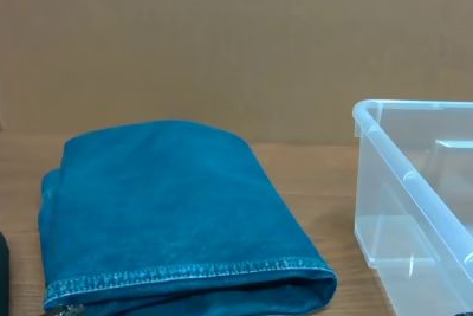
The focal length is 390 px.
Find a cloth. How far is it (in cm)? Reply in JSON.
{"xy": [179, 251], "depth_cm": 28.4}
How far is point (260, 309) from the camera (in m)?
0.30
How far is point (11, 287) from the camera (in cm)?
32.5
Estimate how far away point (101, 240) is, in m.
0.29
